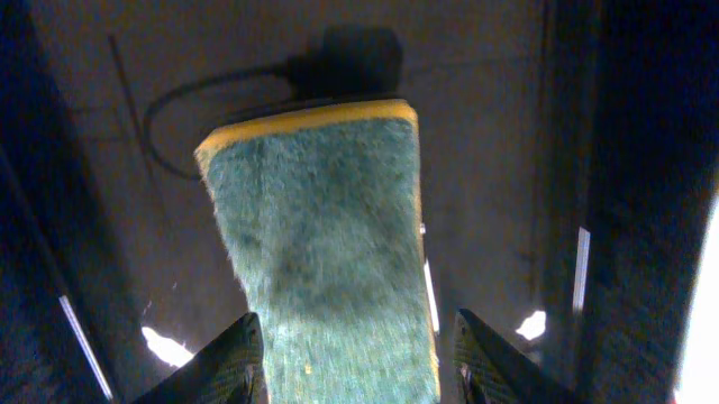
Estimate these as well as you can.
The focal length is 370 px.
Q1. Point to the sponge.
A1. (320, 225)

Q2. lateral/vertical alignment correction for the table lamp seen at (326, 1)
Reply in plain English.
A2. There isn't a table lamp in this view.

